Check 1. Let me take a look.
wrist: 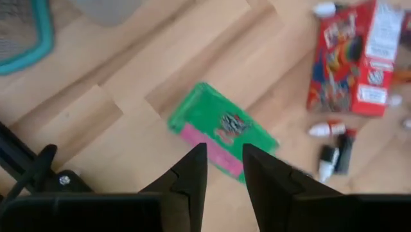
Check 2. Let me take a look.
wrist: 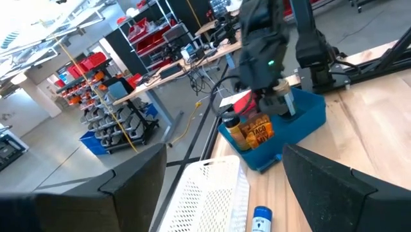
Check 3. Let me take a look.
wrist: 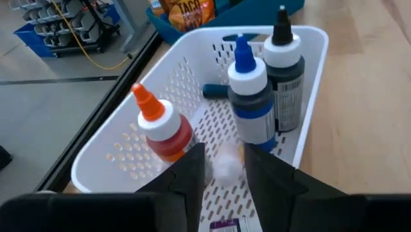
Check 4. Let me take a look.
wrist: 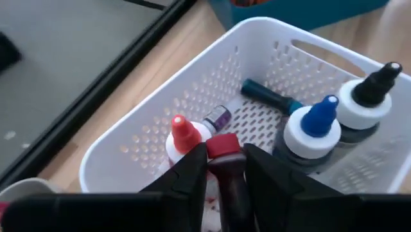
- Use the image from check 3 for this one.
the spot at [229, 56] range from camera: 24 cm
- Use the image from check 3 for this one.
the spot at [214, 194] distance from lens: 19 cm
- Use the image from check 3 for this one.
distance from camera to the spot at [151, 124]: 13 cm
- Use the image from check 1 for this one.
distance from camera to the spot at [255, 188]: 9 cm
